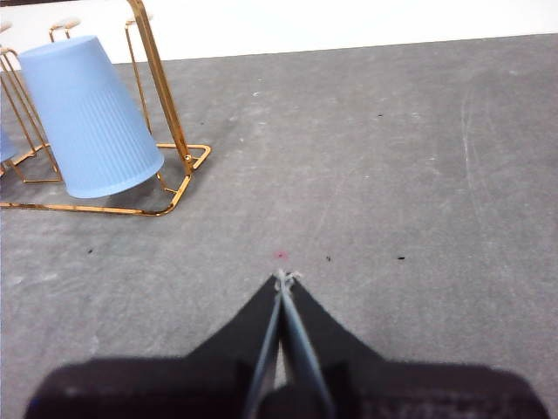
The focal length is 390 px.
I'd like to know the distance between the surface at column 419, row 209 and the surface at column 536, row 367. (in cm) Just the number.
14.5
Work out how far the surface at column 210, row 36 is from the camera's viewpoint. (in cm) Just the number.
70.6
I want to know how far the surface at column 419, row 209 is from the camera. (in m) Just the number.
0.326
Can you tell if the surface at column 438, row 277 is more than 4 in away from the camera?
Yes.
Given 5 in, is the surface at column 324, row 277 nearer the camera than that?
No.
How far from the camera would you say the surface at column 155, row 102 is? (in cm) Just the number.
57.6
